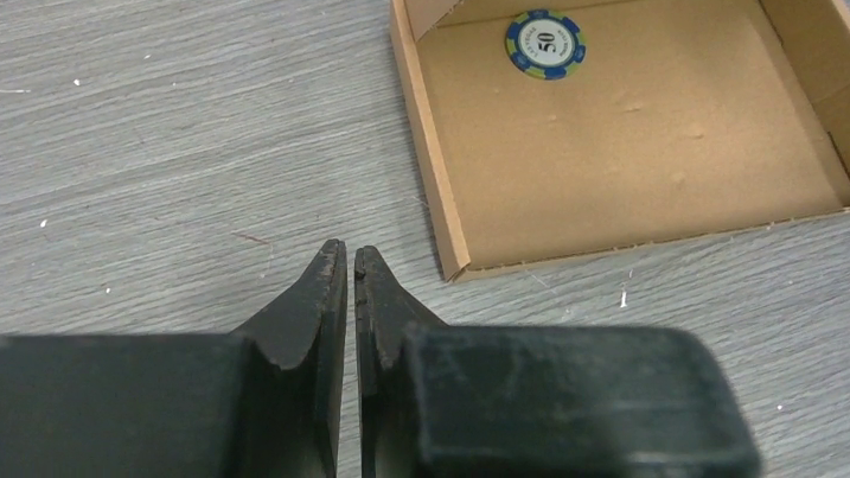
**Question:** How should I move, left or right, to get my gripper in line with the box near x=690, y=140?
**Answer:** For the box, it's right.

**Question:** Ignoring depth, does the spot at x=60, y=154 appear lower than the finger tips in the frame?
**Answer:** No.

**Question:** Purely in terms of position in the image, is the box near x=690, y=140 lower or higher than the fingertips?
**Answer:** In the image, the box near x=690, y=140 appears higher than the fingertips.

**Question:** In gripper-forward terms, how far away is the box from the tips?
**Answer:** The box: 9.5 cm.

